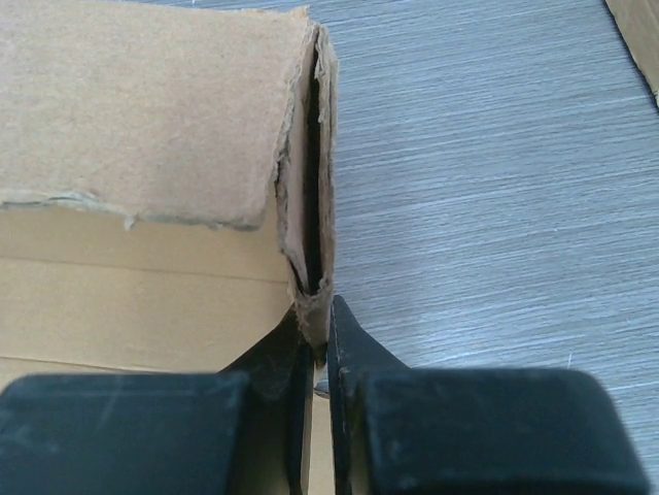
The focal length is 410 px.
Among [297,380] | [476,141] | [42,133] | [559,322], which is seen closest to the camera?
[42,133]

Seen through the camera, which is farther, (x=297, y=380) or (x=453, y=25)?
(x=453, y=25)

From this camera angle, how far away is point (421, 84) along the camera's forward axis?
274mm

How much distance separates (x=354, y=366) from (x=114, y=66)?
0.233 ft

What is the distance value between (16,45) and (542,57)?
30.3 cm

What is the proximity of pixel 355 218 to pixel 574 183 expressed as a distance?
0.14m

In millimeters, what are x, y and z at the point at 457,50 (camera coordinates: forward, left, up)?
(278, -93, 140)

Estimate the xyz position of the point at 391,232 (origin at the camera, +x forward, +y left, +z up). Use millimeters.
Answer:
(254, -43, 12)

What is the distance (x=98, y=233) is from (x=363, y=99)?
0.639ft

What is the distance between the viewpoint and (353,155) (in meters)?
0.27

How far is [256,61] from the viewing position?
0.07 m

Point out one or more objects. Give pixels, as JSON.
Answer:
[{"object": "doubled-over side wall", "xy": [312, 206]}]

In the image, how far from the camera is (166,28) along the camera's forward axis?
7.6cm

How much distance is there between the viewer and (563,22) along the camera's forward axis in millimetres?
279

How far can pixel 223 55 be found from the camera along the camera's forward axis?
2.85 inches

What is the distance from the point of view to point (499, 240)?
0.25 meters

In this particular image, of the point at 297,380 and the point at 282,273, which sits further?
the point at 282,273

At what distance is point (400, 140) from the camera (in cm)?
26.6
